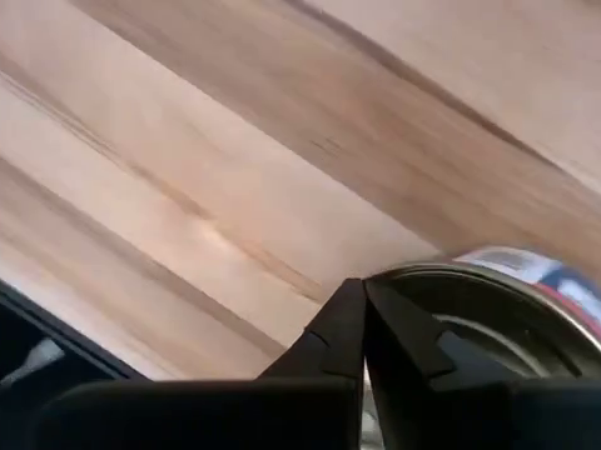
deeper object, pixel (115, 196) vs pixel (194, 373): Pixel (194, 373).
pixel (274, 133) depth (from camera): 5.4 inches.
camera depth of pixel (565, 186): 4.4 inches.
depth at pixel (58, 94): 6.5 inches.
